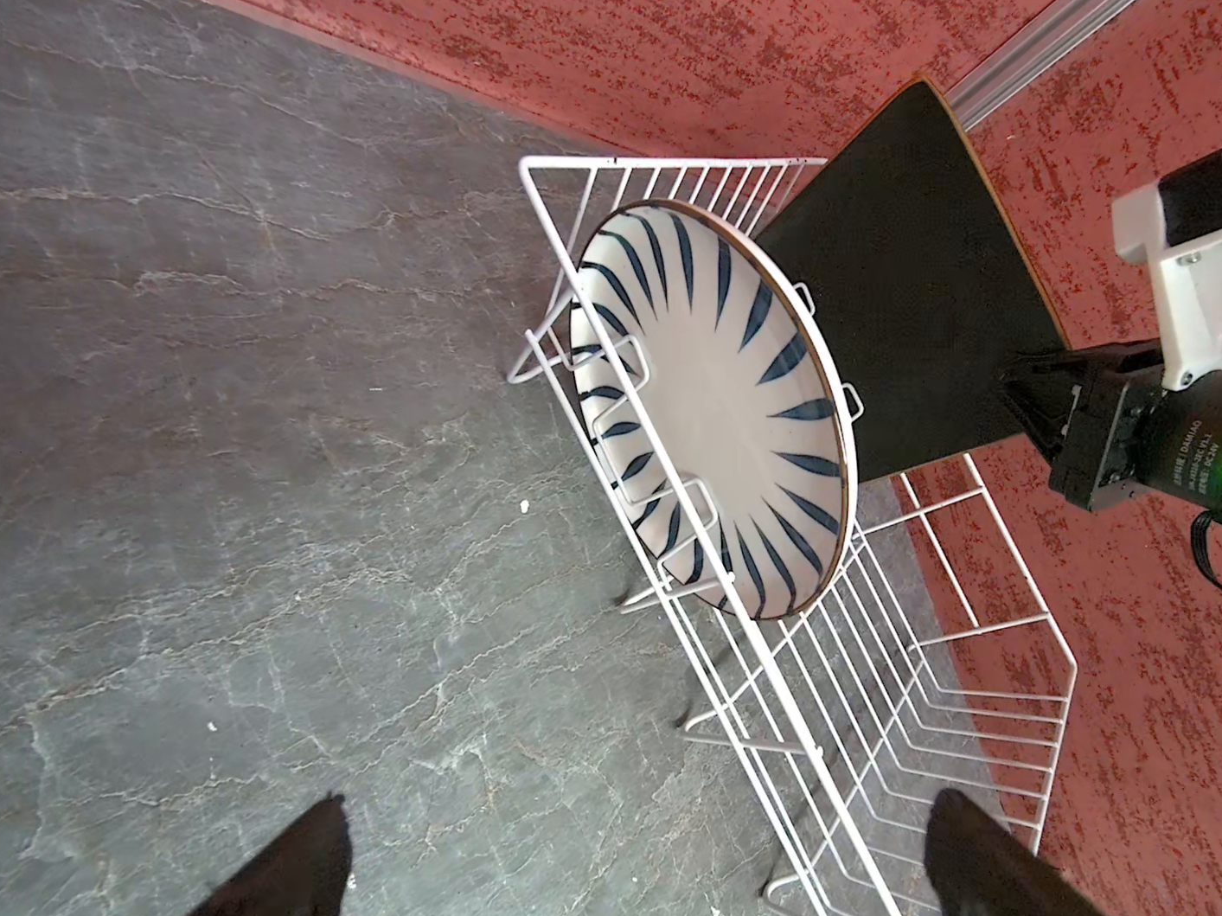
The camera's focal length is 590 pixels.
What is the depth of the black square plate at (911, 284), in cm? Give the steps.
Physical size ≈ 19.7 cm
Edges: (845, 146), (978, 447)
Apparent size = √((978 - 845)² + (447 - 146)²) = 329 px
Depth = focal length · physical size / apparent size = 590 · 19.7 / 329 = 35.3 cm
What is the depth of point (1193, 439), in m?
0.260
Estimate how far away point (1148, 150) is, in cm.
51.4
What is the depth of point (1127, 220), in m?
0.275
